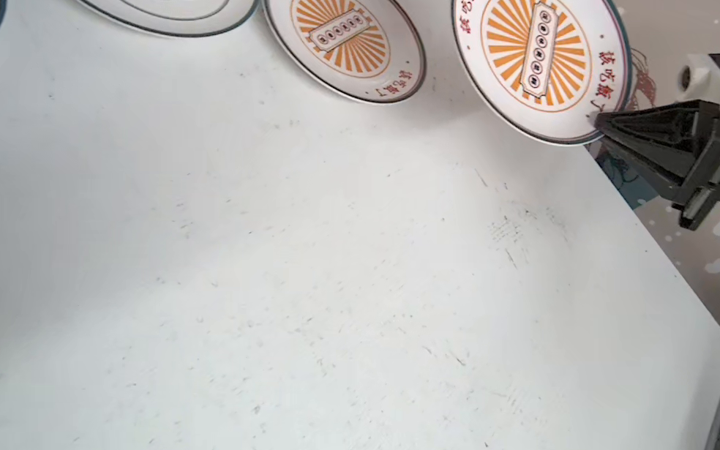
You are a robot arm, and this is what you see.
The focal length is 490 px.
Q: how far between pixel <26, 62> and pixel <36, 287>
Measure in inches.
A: 5.9 inches.
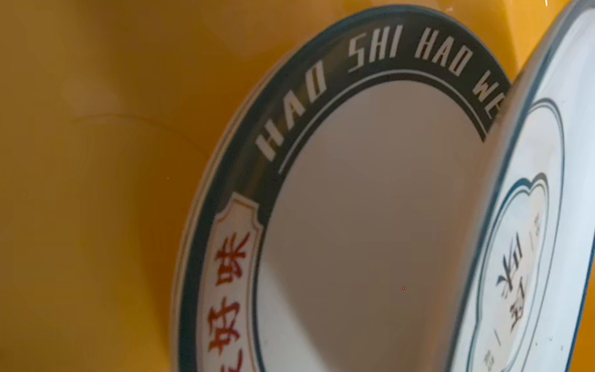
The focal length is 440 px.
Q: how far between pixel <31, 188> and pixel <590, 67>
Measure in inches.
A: 6.2 inches.
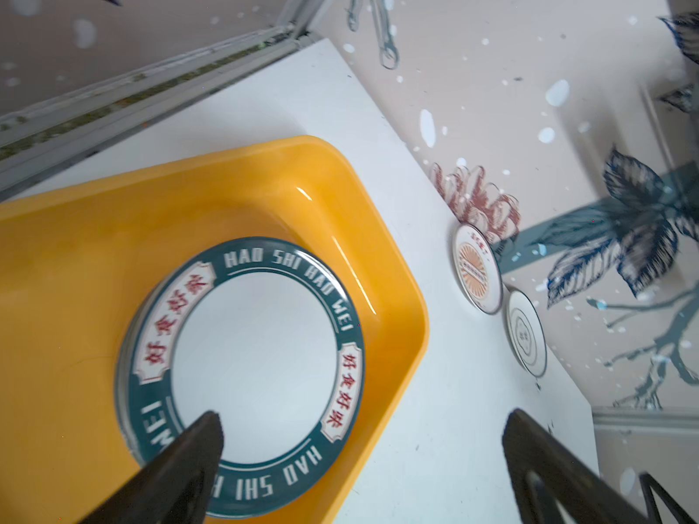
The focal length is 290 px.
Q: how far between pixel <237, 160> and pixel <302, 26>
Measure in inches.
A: 15.2 inches.
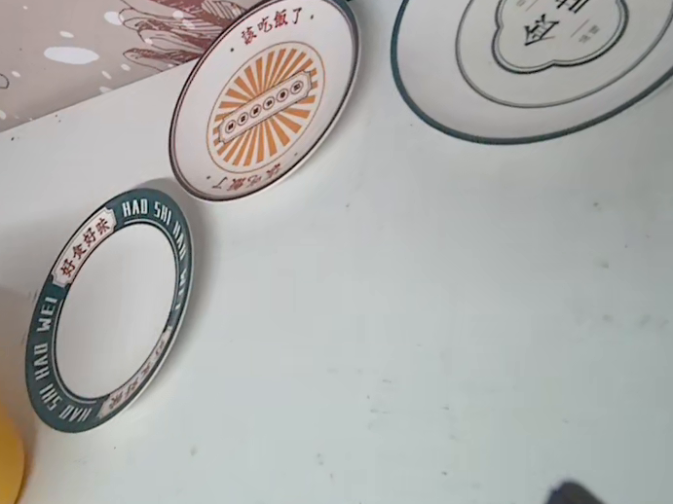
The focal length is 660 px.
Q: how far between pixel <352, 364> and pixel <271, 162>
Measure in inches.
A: 6.1 inches.
